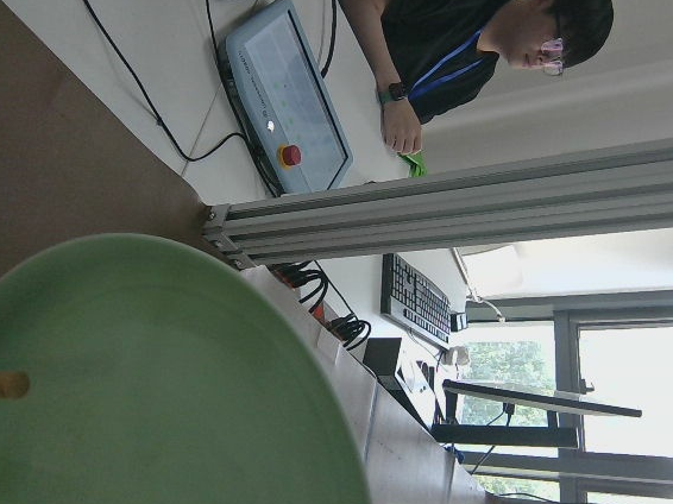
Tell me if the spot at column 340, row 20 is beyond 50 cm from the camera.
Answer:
Yes
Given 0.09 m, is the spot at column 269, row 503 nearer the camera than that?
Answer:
No
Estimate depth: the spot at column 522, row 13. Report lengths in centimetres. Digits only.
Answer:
133.3
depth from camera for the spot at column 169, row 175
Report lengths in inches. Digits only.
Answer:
18.7
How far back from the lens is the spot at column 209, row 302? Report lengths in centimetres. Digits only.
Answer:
19.5
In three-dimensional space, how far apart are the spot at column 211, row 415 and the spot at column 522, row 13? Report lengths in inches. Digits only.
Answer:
55.0
